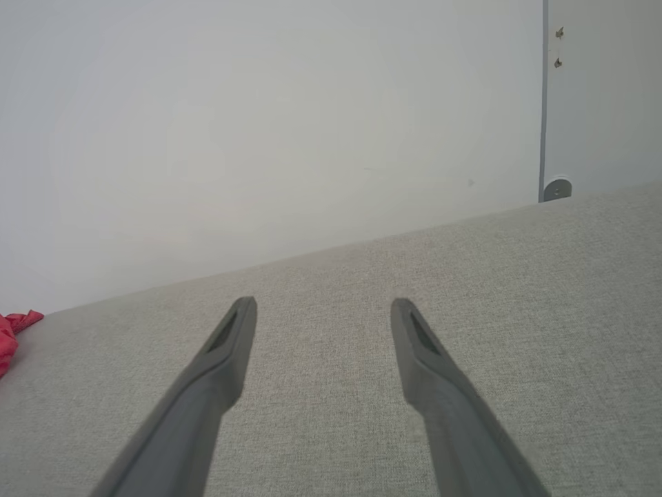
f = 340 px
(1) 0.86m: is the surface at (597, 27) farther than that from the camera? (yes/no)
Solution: No.
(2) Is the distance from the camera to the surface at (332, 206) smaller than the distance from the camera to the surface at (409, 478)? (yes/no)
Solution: No.
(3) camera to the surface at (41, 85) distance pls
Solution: 0.480m.
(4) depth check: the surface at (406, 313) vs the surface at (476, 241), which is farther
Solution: The surface at (476, 241).
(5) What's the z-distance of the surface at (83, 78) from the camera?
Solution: 0.473m.
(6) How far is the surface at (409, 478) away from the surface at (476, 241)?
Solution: 0.213m.
